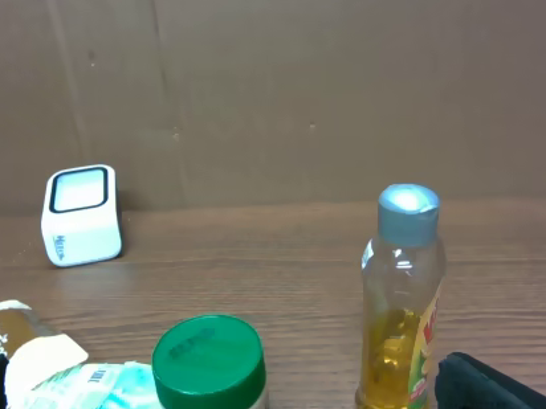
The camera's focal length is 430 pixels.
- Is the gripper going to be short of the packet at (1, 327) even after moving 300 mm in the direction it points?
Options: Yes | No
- No
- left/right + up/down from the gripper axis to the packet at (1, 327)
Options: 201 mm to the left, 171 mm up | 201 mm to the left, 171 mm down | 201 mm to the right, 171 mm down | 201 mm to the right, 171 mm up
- 201 mm to the left, 171 mm down
